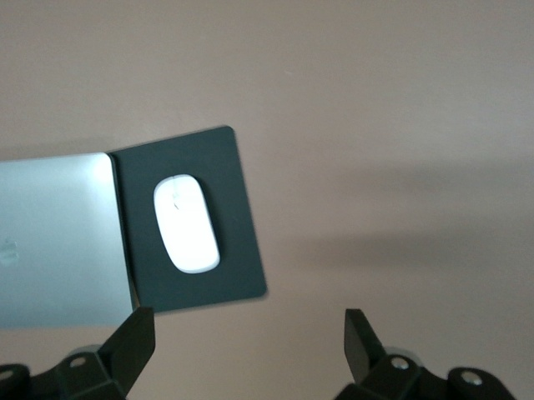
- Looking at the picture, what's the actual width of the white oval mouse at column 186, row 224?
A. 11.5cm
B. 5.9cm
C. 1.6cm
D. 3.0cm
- B
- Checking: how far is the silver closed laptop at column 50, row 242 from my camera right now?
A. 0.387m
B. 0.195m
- A
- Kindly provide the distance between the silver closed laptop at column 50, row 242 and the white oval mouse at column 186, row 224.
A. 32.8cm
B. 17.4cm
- B
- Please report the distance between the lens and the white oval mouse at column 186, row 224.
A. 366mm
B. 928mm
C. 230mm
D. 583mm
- A
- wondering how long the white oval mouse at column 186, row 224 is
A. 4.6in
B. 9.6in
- A
